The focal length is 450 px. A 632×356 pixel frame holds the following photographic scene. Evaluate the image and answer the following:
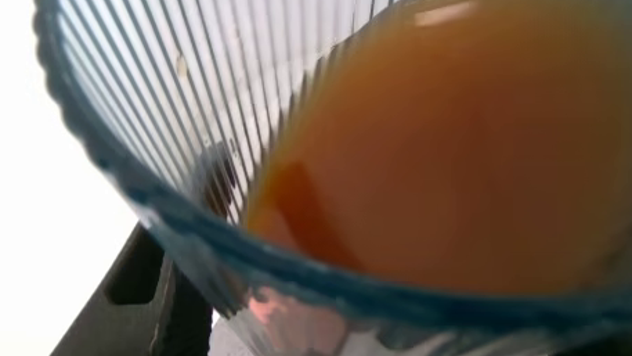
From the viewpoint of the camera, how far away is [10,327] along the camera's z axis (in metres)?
0.395

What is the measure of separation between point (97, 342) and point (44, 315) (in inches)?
15.27

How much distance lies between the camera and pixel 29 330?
0.394m

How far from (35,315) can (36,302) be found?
0.011 metres

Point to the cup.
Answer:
(448, 164)

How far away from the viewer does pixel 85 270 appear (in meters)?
0.394

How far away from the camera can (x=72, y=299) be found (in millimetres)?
395

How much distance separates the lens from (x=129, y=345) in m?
0.075

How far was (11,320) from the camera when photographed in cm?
39.5

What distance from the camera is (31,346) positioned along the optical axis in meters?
0.396

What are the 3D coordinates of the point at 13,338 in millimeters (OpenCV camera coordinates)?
(-264, 140, 395)

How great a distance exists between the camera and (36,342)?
0.395m

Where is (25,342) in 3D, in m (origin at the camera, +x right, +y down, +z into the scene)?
(-0.253, 0.144, 0.395)
